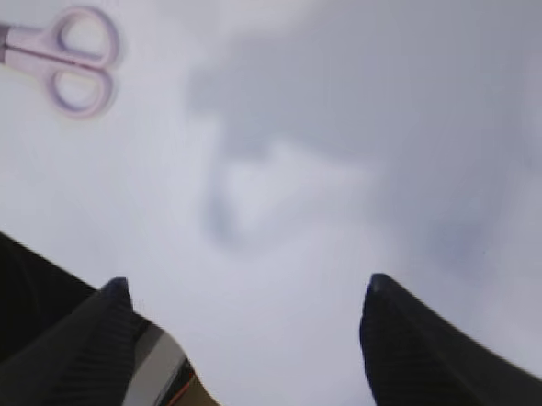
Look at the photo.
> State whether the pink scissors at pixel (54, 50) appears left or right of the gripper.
Left.
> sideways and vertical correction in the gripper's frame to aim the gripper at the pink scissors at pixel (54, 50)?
It's 0.094 m to the left and 0.044 m up in the gripper's frame.
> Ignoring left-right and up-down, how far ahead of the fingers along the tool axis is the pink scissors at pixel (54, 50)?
0.143 m or so.
